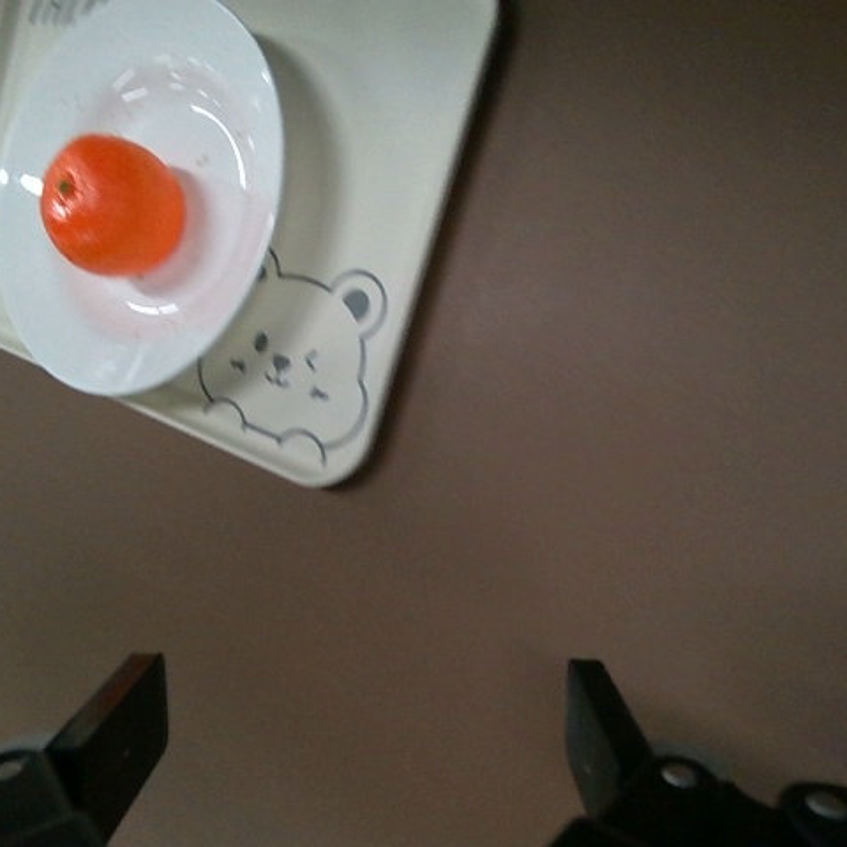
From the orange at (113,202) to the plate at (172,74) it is 4.4 in.
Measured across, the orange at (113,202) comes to 2.9 in.
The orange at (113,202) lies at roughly 14.0 in from the camera.
